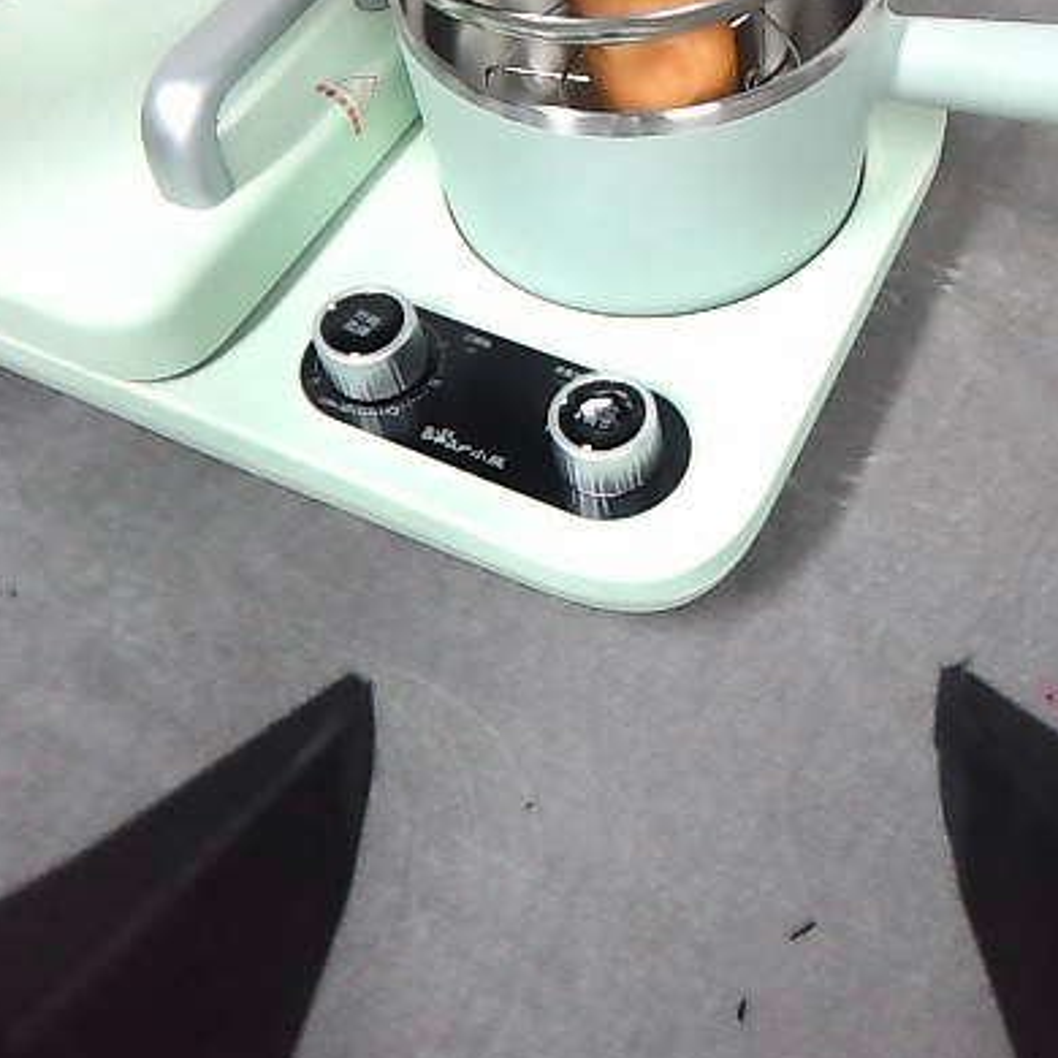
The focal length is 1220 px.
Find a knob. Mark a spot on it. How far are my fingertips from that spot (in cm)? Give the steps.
Where the fingertips would meet: at (660, 712), depth ≈ 12.3 cm
Knob: at (373, 348), depth ≈ 37.8 cm
Forward = object depth - fingertip depth = 37.8 - 12.3 = 25.5 cm
Right of the fingertips ≈ -8.7 cm
Down from the fingertips ≈ -5.1 cm
Distance = √(forward² + right² + down²) = √(25.5² + (-8.7)² + (-5.1)²) = 27.4 cm
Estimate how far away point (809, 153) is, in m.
0.37
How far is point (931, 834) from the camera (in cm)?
36.0
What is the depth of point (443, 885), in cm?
36.0
